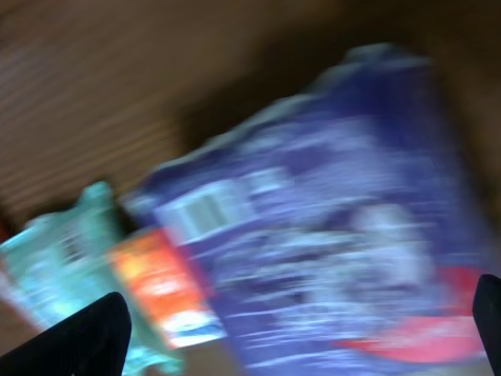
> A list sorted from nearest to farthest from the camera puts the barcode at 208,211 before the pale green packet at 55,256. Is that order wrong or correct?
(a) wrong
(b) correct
b
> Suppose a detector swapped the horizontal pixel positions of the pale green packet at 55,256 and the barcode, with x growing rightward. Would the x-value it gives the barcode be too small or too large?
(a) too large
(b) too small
b
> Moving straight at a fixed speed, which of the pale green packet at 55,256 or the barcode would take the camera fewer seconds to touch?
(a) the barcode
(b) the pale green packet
a
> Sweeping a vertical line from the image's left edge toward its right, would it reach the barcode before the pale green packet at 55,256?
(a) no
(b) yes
a
